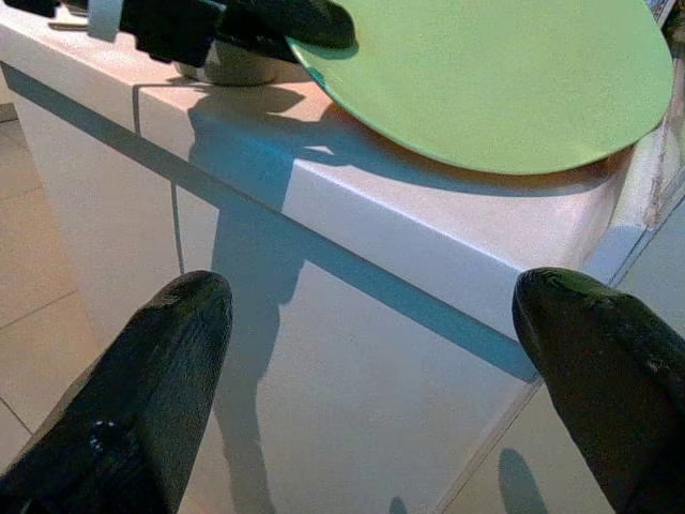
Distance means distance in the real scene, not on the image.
Question: Could you work out the distance between the spot at pixel (289, 191) and the spot at pixel (246, 386)?
Answer: 9.8 inches

Question: Identify the one closer to the camera: the spot at pixel (101, 102) or the spot at pixel (207, 107).
Answer: The spot at pixel (207, 107)

Question: Depth-wise, which is further back, the spot at pixel (246, 386) or the spot at pixel (44, 40)?
Answer: The spot at pixel (246, 386)

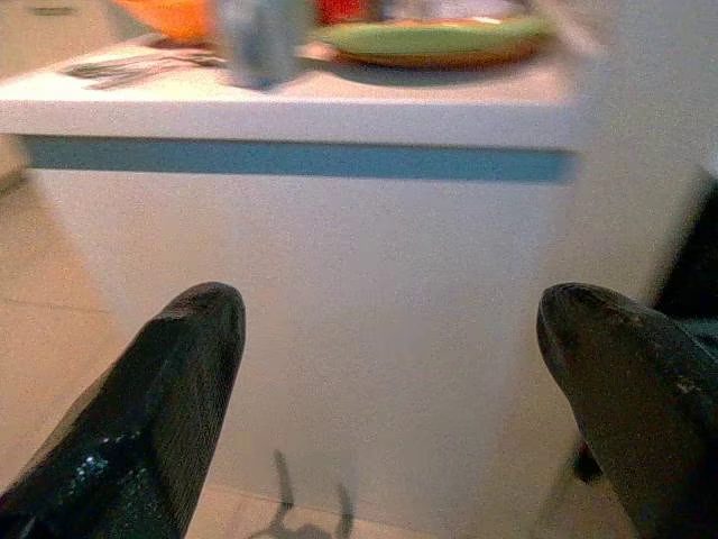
Question: Could you work out the distance between the spot at pixel (227, 39) and the spot at pixel (373, 201)?
Answer: 7.1 inches

Question: Identify the one closer to the camera: the spot at pixel (601, 120) or the spot at pixel (373, 201).
Answer: The spot at pixel (601, 120)

Question: Depth-wise, which is further back, the spot at pixel (227, 39) or the spot at pixel (703, 101)?
Answer: The spot at pixel (227, 39)

